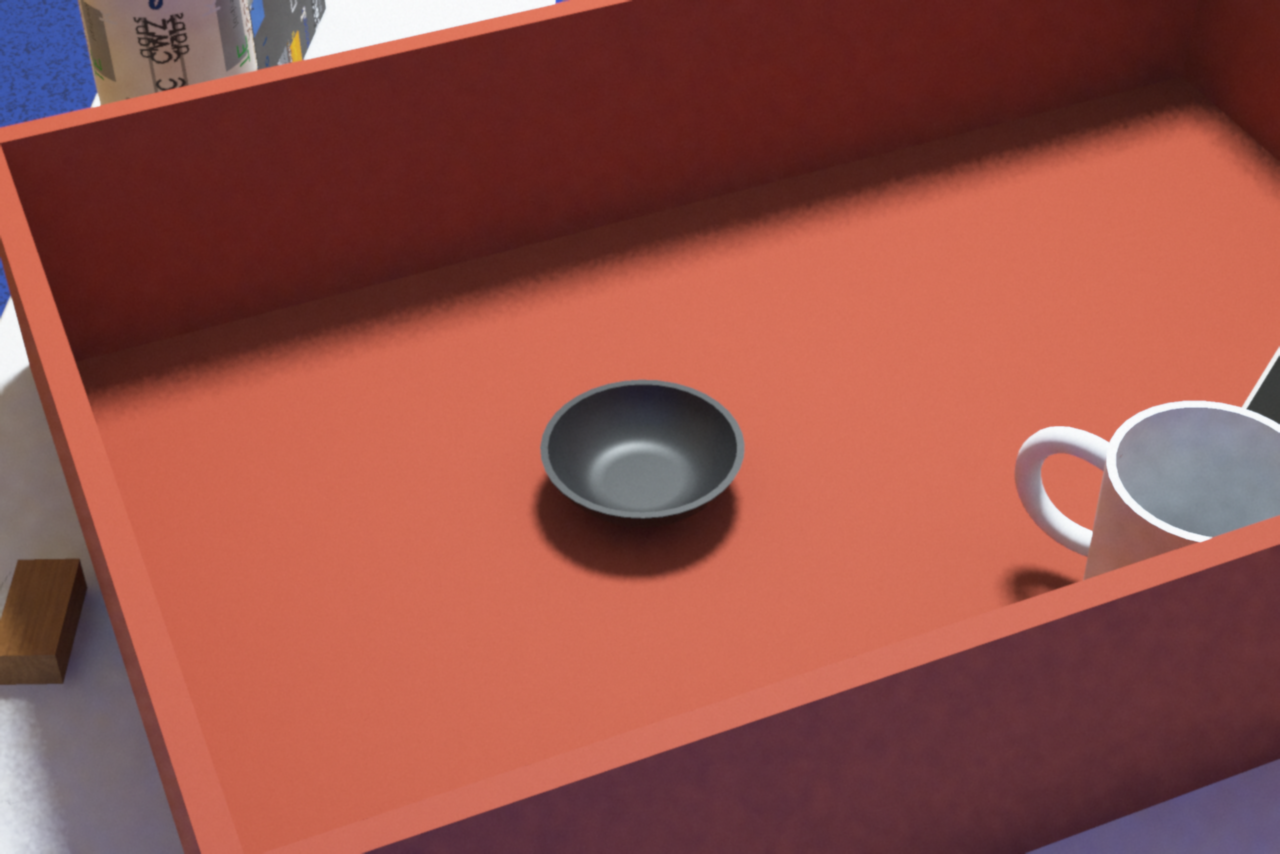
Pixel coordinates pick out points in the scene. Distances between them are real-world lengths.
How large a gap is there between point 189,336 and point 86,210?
0.270 ft

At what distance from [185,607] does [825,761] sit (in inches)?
11.34

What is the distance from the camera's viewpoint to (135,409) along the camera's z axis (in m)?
0.895

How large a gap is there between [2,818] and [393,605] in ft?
0.532

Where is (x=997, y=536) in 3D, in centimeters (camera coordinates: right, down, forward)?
(14.2, 4.3, 83.4)

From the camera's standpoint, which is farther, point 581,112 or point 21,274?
point 581,112

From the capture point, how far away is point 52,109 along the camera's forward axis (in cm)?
262.0

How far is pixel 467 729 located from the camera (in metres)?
0.763

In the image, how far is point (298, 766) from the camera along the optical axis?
75.1 centimetres

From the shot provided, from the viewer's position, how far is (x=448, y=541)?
0.835 metres

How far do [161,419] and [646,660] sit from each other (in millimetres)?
247

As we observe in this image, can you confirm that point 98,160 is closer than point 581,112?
Yes

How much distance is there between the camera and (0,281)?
236.1 centimetres

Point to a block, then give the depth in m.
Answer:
(40,620), 0.787 m

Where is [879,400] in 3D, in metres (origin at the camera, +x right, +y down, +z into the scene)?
(0.102, -0.011, 0.895)

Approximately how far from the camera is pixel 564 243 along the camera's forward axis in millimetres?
980

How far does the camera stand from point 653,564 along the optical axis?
824 millimetres

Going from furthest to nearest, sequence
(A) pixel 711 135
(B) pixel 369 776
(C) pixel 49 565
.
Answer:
(A) pixel 711 135 > (C) pixel 49 565 > (B) pixel 369 776
